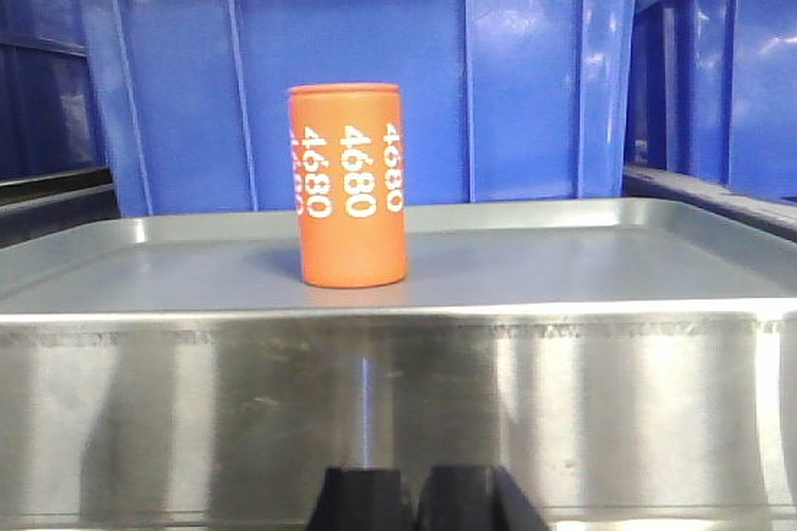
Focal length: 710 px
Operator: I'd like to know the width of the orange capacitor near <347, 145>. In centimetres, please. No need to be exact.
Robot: I'd say 4 centimetres.
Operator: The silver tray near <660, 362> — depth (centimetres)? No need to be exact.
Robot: About 19 centimetres.
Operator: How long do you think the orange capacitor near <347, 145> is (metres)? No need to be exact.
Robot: About 0.08 metres, I think.
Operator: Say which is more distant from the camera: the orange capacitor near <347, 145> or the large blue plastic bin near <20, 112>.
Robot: The large blue plastic bin is further away.
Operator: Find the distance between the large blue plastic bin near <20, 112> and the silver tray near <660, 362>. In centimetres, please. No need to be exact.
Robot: They're about 82 centimetres apart.
